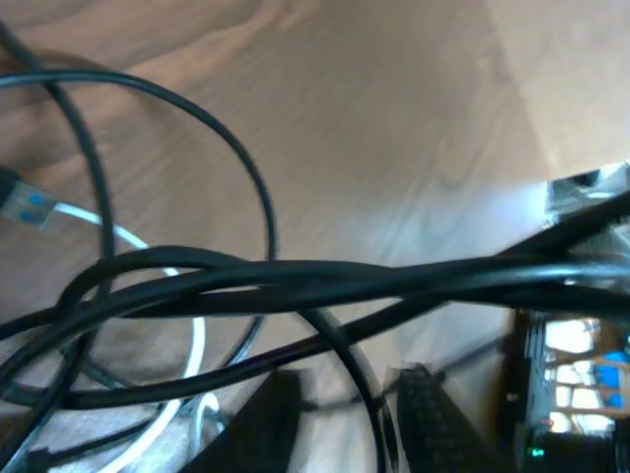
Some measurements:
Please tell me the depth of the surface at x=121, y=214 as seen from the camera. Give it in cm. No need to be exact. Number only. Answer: 17
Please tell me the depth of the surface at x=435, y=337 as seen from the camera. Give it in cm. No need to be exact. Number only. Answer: 34
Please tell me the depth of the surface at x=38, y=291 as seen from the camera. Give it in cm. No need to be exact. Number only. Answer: 15
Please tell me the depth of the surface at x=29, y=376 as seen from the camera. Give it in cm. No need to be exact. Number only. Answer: 14
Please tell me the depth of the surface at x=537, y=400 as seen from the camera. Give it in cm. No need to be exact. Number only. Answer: 42
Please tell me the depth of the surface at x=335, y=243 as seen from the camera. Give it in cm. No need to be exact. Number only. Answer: 27
